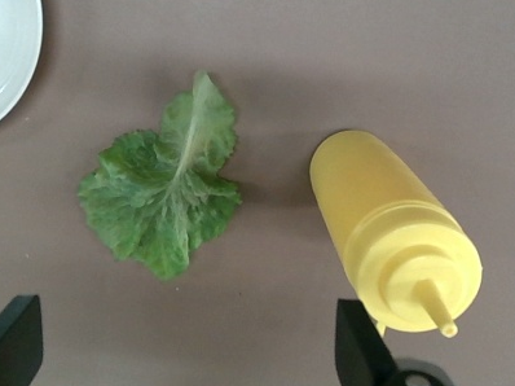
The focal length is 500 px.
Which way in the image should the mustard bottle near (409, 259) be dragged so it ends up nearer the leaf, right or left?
left

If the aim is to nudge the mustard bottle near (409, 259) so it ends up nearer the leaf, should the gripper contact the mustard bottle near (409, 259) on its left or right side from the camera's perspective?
right

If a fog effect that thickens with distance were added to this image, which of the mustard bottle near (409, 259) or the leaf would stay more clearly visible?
the mustard bottle

